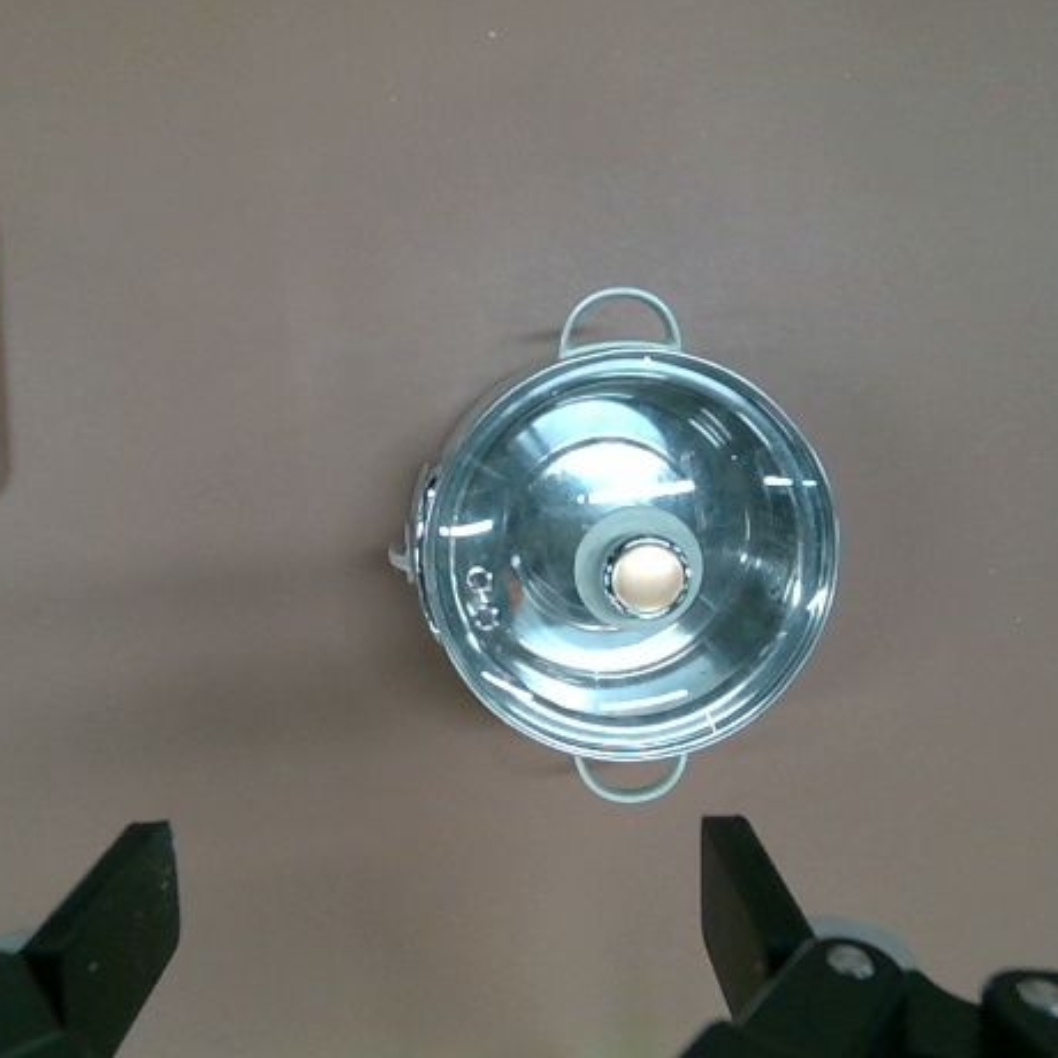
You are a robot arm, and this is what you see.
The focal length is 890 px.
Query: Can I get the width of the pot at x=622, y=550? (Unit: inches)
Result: 9.6
